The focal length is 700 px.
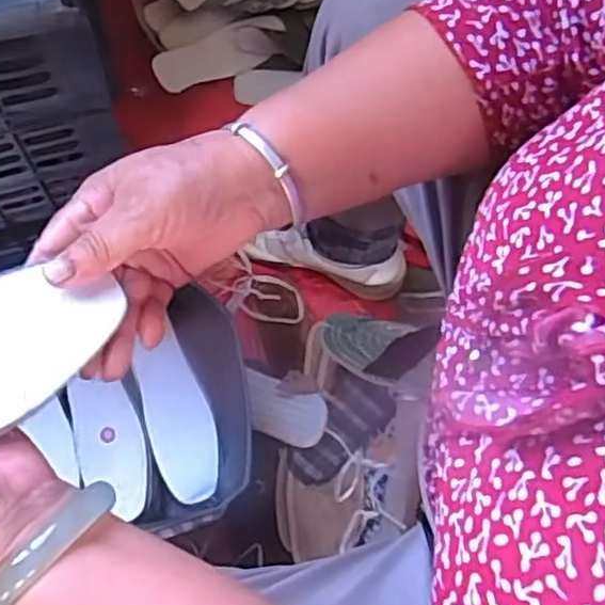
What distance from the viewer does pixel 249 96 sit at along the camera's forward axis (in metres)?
0.939

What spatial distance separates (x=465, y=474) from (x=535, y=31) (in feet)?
0.716

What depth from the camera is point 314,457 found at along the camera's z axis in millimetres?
780

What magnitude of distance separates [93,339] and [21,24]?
230 mm

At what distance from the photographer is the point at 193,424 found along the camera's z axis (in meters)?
0.747

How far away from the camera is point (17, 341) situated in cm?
31.9

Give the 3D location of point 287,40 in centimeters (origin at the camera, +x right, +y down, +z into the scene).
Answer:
(-2.4, -35.9, 94.2)

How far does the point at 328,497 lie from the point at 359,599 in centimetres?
37.1

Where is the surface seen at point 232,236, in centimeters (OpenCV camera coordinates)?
(-3.8, -3.5, 35.7)

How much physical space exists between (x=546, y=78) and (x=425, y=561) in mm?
278

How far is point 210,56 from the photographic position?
909 mm

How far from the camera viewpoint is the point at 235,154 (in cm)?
33.8

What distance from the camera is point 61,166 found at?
24.68 inches

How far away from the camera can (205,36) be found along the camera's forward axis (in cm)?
93.4

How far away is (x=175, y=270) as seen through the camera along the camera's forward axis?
0.372 m

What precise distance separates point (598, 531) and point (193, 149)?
225 mm

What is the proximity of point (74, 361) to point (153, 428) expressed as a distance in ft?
1.432

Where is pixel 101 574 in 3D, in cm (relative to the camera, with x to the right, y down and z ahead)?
(-8.2, 10.9, 28.3)
